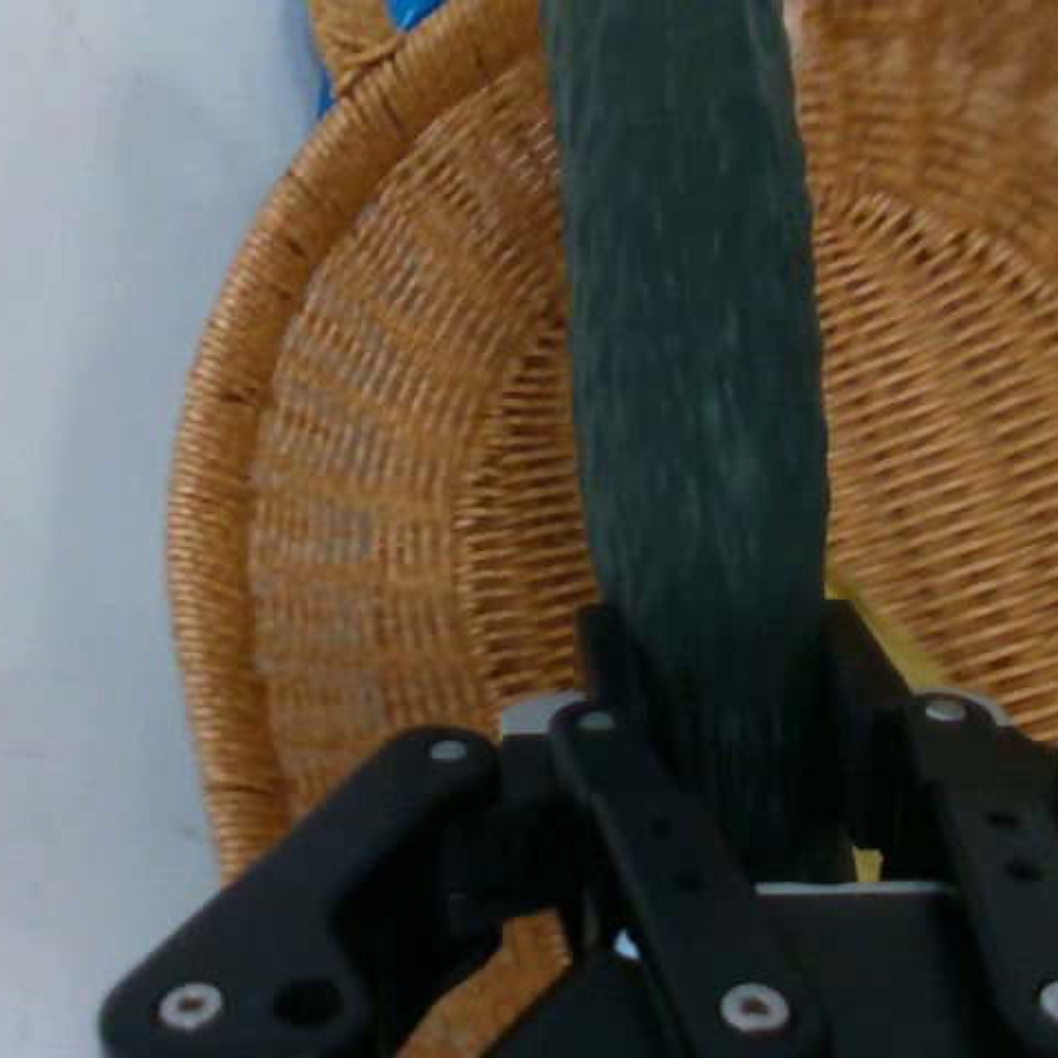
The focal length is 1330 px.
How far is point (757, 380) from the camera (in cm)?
17.5
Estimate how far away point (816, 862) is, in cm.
17.7
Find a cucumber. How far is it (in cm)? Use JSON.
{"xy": [688, 400], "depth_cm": 17.5}
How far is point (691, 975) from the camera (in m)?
0.099
